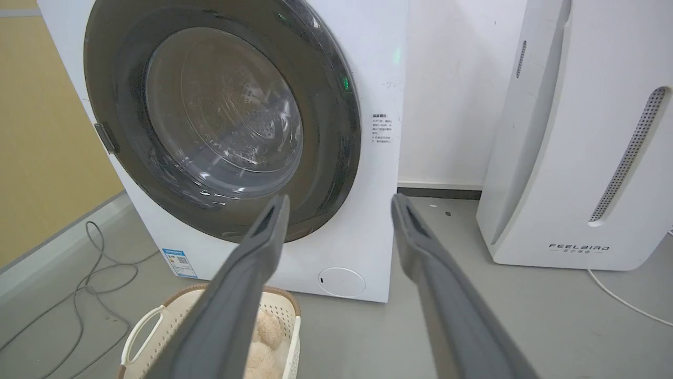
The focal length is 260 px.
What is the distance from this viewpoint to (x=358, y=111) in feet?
1.16

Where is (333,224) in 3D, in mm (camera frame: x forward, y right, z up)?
(521, -5, -77)

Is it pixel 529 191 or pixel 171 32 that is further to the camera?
pixel 529 191

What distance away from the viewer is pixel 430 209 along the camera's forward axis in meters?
0.98

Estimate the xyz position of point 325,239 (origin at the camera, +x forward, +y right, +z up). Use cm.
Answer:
(54.7, -2.1, -11.2)

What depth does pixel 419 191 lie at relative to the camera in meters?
1.02

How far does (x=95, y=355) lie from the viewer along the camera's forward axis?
1.911ft

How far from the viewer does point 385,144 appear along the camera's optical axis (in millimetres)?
412

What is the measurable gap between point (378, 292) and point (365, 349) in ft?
0.41

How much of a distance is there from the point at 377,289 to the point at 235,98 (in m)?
0.51

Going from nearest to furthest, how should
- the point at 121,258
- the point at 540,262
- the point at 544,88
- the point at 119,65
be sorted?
the point at 119,65
the point at 544,88
the point at 540,262
the point at 121,258

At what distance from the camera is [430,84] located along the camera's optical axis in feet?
2.69

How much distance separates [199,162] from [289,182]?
0.729 feet

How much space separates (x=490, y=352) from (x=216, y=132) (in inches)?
22.01

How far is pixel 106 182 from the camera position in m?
1.04

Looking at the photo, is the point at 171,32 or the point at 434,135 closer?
the point at 171,32

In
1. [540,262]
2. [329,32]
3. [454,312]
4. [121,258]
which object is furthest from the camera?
[121,258]

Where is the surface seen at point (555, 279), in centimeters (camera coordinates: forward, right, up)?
(67.7, 59.4, -25.2)

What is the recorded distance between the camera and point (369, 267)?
570 mm

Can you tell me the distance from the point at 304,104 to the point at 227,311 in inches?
13.92

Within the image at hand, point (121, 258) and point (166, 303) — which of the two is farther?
point (121, 258)

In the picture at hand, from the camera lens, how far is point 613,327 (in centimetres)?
55.2

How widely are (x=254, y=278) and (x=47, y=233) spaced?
126.6 cm
